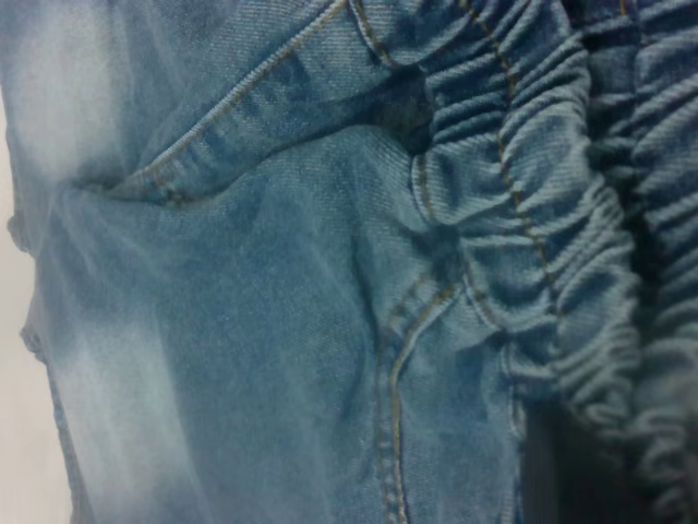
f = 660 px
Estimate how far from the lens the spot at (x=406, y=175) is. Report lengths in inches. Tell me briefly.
The spot at (x=406, y=175) sits 7.3 inches from the camera.
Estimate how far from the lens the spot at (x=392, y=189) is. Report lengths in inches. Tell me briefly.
The spot at (x=392, y=189) sits 7.5 inches from the camera.
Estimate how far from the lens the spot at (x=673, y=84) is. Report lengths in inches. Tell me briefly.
The spot at (x=673, y=84) sits 5.3 inches from the camera.
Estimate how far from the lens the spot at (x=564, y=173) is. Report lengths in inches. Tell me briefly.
The spot at (x=564, y=173) sits 5.9 inches from the camera.
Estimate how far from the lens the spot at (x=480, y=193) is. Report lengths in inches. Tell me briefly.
The spot at (x=480, y=193) sits 6.7 inches from the camera.
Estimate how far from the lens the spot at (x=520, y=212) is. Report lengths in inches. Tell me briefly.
The spot at (x=520, y=212) sits 6.4 inches from the camera.
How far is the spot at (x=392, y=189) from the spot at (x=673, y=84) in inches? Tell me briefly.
As the crow flies, the spot at (x=392, y=189) to the spot at (x=673, y=84) is 3.1 inches.
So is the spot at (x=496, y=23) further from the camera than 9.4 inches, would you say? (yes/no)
No
